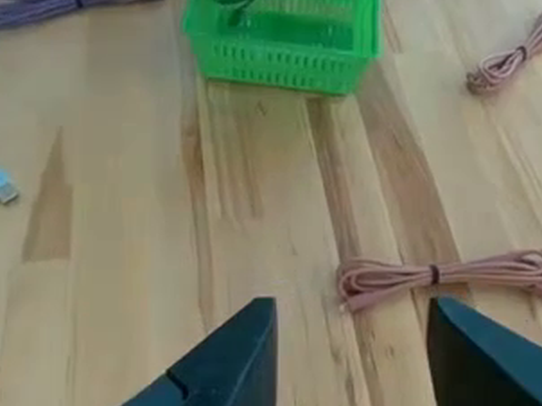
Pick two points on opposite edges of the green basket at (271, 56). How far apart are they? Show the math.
Physical size ≈ 15.9 cm
Edge pixels: (187, 8), (379, 32)
Size in the image = √((379 − 187)² + (32 − 8)²) = 193 px
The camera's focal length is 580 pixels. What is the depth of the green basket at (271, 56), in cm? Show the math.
Depth = focal length × physical size ÷ size in the image = 580 × 15.9 ÷ 193 = 47.8 cm
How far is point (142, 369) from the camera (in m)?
0.357
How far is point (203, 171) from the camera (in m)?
0.439
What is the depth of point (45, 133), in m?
0.441
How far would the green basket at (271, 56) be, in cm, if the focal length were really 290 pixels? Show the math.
Depth = focal length × physical size ÷ size in the image = 290 × 15.9 ÷ 193 = 23.9 cm
